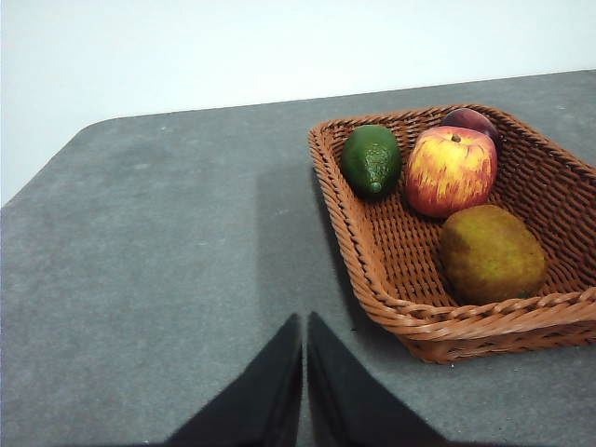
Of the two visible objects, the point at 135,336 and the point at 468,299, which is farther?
the point at 135,336

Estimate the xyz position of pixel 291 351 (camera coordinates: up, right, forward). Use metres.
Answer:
(-0.029, -0.003, 0.098)

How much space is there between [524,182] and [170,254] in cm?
30.6

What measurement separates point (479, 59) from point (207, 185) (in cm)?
52.7

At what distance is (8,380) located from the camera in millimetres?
260

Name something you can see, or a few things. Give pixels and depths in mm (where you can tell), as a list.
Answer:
- apple [450,169]: 316 mm
- avocado [370,158]: 364 mm
- wicker basket [372,244]

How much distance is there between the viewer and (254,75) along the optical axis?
0.684m

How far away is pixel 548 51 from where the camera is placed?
72.4 cm

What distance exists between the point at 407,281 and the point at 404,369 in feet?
0.218

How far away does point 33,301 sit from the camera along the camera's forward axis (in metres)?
0.323

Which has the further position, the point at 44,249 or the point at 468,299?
the point at 44,249

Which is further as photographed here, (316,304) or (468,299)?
(316,304)

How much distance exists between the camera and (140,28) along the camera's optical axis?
2.058 ft

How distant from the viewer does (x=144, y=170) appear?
0.510 m

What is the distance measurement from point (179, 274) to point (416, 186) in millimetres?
201

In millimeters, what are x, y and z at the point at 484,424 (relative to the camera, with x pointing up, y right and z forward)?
(-102, 92, 217)

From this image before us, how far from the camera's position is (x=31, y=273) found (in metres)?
0.353

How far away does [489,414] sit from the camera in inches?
8.69
